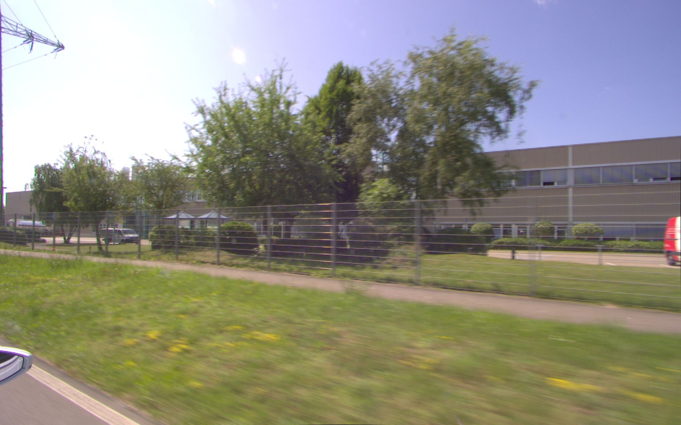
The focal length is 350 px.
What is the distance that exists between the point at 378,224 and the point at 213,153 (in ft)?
24.8

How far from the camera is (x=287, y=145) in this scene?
13266mm

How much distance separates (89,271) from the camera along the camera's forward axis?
33.8 ft

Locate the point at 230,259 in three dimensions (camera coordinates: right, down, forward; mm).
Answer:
(-4152, 1467, 13108)

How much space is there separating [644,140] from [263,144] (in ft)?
121

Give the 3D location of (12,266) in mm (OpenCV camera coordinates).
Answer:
(-10673, 1493, 11307)

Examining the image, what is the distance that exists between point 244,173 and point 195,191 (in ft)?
10.8

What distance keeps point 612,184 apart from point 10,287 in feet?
138

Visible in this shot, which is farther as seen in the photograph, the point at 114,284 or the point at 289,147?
the point at 289,147

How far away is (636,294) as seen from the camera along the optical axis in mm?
6927

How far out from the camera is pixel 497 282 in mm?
8182

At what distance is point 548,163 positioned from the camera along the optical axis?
3562 centimetres

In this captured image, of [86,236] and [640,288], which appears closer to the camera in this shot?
[640,288]

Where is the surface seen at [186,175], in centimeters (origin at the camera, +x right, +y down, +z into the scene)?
(-788, -212, 1769)

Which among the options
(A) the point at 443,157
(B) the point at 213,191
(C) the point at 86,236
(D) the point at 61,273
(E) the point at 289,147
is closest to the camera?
(D) the point at 61,273

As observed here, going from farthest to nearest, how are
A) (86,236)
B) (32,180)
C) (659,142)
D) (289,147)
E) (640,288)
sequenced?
1. (32,180)
2. (659,142)
3. (86,236)
4. (289,147)
5. (640,288)

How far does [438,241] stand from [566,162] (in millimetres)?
29370

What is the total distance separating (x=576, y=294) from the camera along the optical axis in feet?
23.7

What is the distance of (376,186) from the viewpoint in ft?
48.9

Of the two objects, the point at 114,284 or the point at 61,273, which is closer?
the point at 114,284

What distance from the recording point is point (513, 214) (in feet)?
121

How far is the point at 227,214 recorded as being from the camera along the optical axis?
12409mm

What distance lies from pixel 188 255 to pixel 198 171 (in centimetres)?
345
